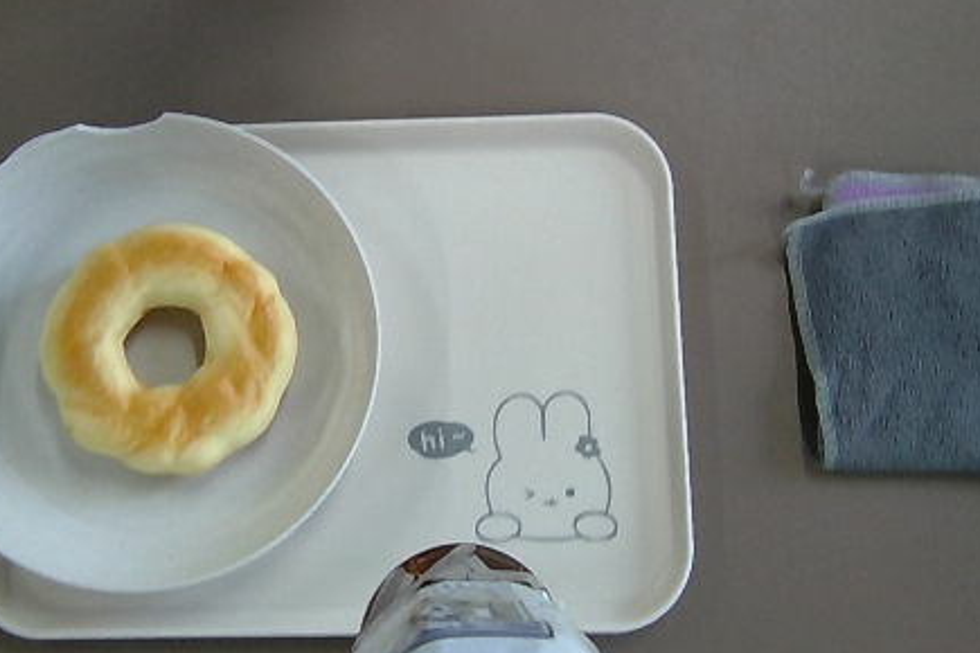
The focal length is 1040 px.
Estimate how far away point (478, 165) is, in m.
0.476
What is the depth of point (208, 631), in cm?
43.9
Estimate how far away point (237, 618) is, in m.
0.446
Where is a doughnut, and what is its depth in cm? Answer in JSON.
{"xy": [179, 428], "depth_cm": 42.8}
